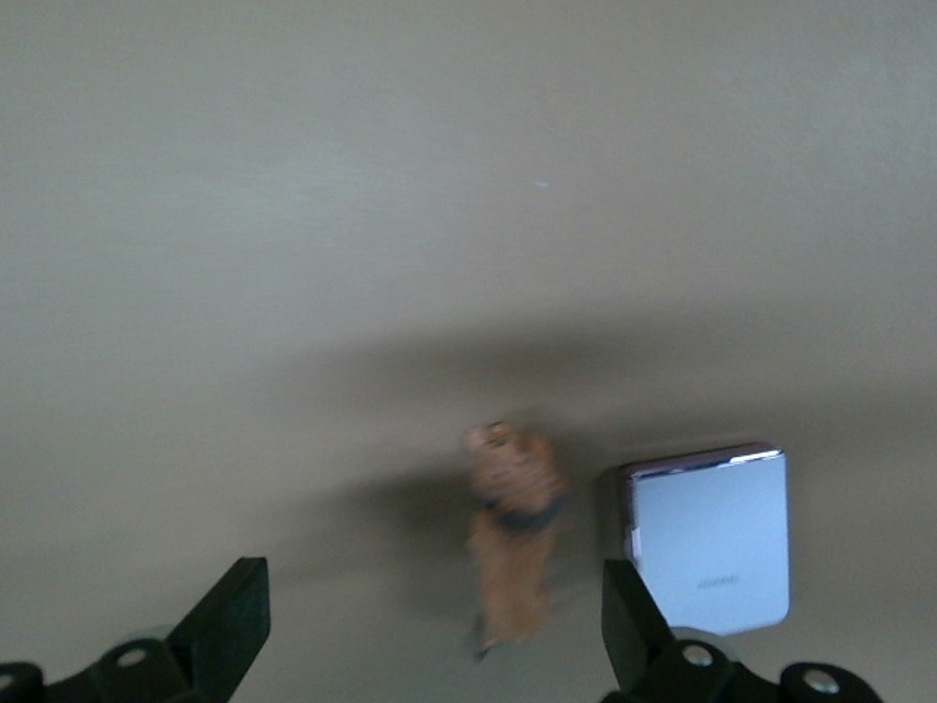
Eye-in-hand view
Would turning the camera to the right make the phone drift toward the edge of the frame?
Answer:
no
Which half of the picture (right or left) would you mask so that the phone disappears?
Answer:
right
